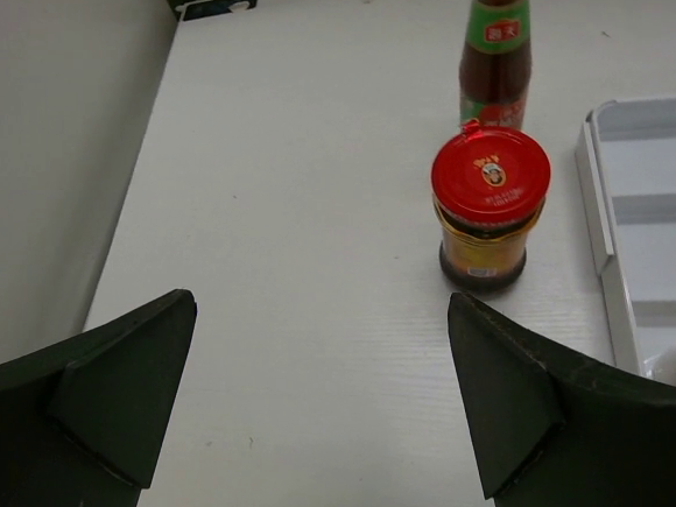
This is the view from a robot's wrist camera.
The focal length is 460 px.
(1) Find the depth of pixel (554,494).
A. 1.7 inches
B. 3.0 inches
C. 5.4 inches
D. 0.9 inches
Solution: B. 3.0 inches
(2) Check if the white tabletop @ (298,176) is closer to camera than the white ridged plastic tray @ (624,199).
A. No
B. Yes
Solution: A. No
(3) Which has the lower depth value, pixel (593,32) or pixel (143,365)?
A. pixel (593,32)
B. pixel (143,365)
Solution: B. pixel (143,365)
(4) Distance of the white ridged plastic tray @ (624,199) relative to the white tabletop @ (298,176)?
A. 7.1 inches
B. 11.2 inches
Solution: B. 11.2 inches
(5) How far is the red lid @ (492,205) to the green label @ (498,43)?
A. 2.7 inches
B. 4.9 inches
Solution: B. 4.9 inches
